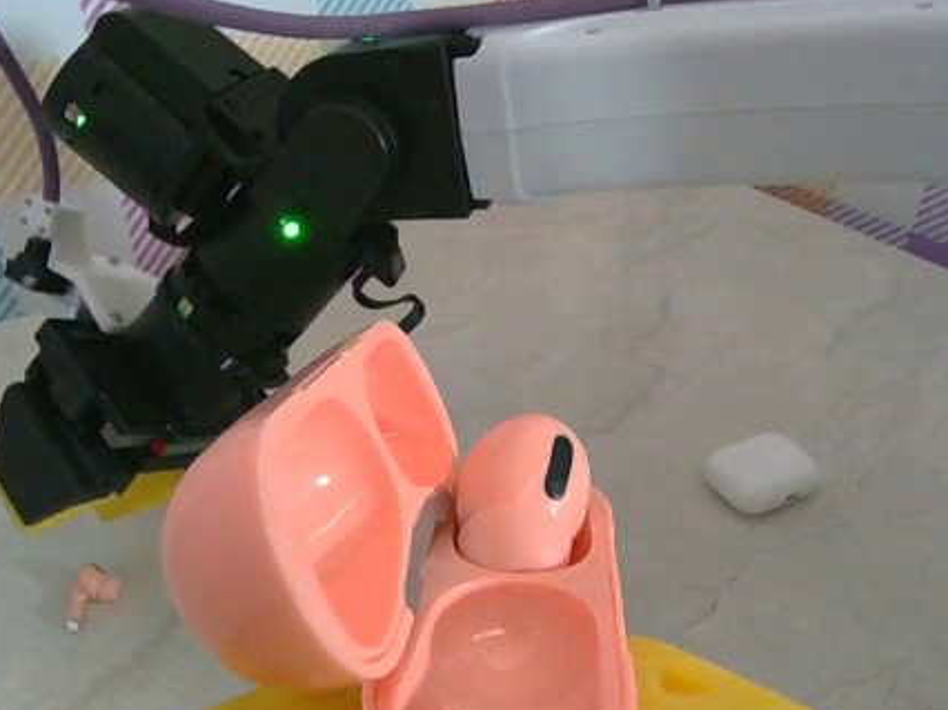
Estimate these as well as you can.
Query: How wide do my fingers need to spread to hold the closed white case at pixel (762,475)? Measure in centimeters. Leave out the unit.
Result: 6.0
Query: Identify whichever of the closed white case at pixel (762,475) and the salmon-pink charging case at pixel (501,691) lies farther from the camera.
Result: closed white case
